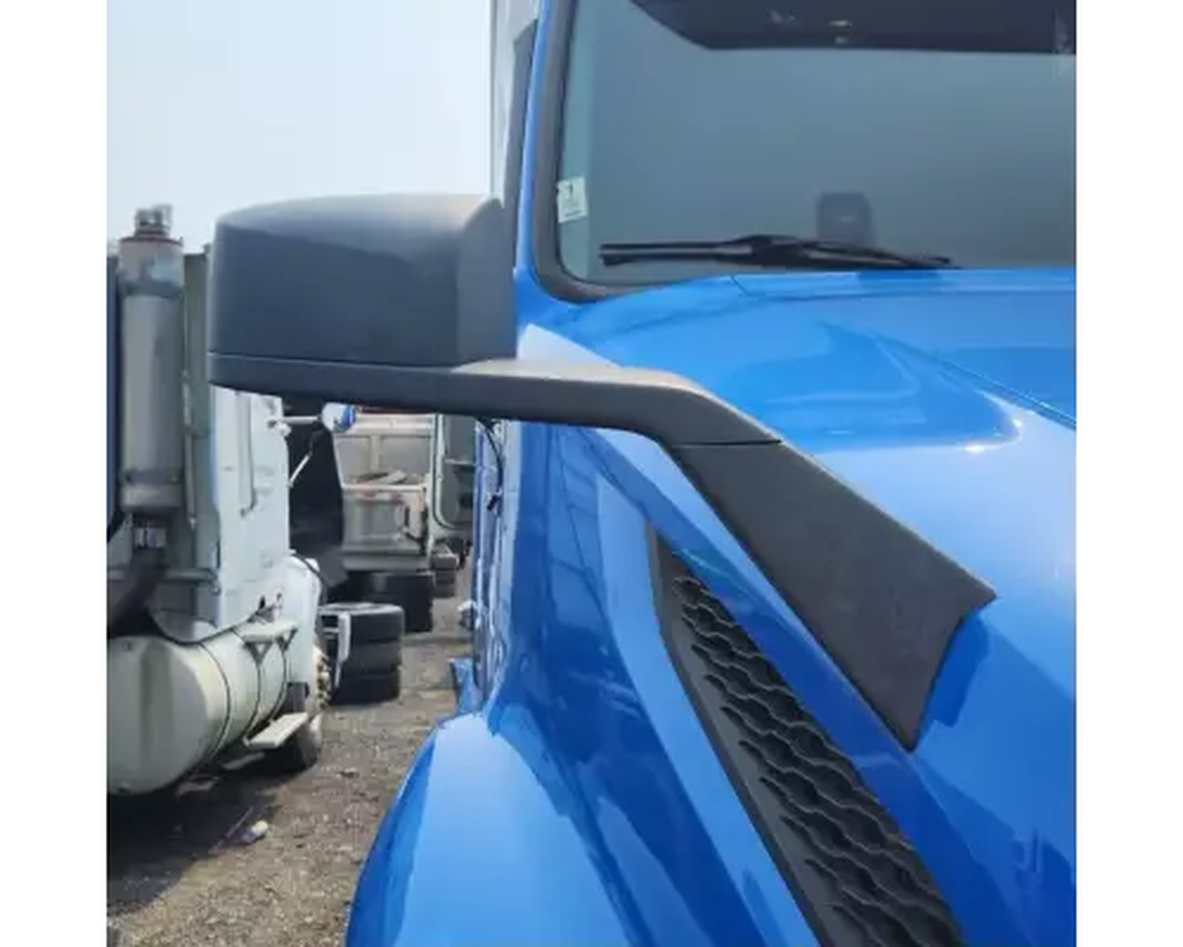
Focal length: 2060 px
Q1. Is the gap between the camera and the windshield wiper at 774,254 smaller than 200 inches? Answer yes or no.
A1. yes

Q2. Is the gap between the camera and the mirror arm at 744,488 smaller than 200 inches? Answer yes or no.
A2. yes

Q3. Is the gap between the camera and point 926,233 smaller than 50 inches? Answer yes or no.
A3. no

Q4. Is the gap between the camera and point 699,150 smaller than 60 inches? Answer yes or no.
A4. no

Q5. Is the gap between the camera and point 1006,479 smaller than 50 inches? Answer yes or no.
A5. no

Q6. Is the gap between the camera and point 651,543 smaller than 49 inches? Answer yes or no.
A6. no

